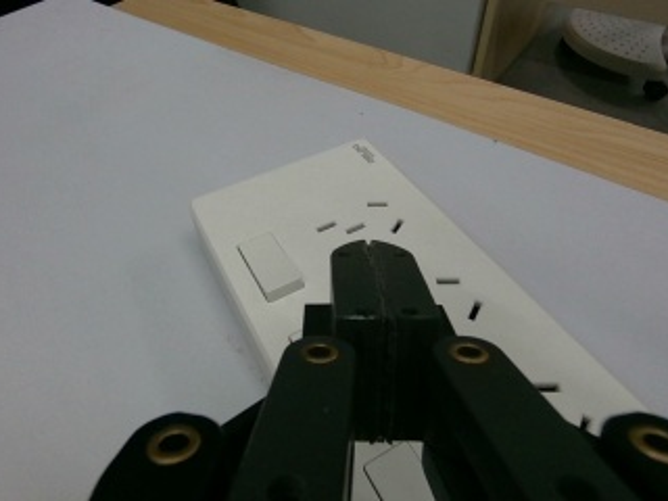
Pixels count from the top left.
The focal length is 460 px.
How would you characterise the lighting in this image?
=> Dim and rather muted
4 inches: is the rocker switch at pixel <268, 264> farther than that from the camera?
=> Yes.
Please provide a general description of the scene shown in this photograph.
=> A closed black gripper is positioned over a white power strip with switches and socket slots. The power strip lies on a pale, plain surface bordered by a light wood edge. Part of a round white object is visible in the background at the upper right.
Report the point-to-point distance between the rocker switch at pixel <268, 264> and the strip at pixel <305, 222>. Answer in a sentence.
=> A straight line from the rocker switch at pixel <268, 264> to the strip at pixel <305, 222> would be 1.0 inches long.
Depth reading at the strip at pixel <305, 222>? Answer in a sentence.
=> Along the camera's viewing axis, the strip at pixel <305, 222> is 6.8 inches out.
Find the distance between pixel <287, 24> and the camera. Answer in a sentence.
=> From the viewpoint of this photo, pixel <287, 24> is 15.8 inches away.
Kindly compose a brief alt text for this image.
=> A black robotic gripper hovers above a white multi-socket power strip on a pale surface.
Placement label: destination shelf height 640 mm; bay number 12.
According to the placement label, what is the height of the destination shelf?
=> 640 mm
